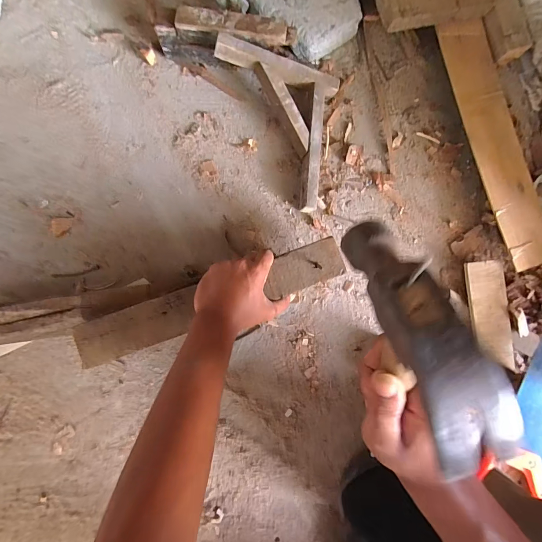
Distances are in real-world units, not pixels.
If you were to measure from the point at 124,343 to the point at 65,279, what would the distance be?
17.4 cm

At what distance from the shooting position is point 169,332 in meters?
0.439

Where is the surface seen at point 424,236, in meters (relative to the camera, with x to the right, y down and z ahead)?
(0.259, -0.057, 0.561)

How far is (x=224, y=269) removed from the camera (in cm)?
42.4

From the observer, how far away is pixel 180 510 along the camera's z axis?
0.226 metres

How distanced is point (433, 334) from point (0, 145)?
66.2 centimetres

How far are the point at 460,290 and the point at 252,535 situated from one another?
0.508 meters

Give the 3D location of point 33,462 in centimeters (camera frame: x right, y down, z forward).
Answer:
(-35.4, 28.6, 49.7)

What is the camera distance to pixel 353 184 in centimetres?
55.6

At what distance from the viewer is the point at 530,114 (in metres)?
0.585

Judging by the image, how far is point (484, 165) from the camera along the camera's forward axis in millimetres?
535

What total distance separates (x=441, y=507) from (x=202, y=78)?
63.4 centimetres

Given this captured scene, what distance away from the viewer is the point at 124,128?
542mm

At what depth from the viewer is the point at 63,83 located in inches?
21.32

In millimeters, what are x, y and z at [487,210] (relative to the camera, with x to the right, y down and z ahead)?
(363, -102, 559)

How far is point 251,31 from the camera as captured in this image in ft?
1.592

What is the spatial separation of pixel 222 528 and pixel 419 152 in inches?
26.84

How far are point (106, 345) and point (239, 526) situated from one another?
349mm
